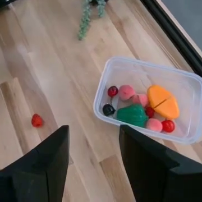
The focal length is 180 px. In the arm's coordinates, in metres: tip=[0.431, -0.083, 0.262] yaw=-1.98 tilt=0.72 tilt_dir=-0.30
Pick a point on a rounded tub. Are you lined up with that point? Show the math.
Rounded tub: at (151, 100)
Where the gripper would land if lowered vertically: (97, 157)
Error right in the image ≈ 0.108 m
Error up in the image ≈ 0.105 m
Image right, in the arm's axes = (cos(yaw), sin(yaw)) = (cos(-1.98), sin(-1.98)) = (-0.398, -0.917)
Image up, in the arm's axes = (-sin(yaw), cos(yaw)) = (0.917, -0.398)
Move = error right × image right + error up × image up = 0.108 × (-0.398, -0.917) + 0.105 × (0.917, -0.398) = (0.053, -0.141) m
Goal = tip + move = (0.431, -0.083) + (0.053, -0.141) = (0.484, -0.224) m
Distance to move = √(0.053² + (-0.141)²) = 0.151 m
Lined up (within 0.02 m)? 0.151 ≥ 0.02, so no
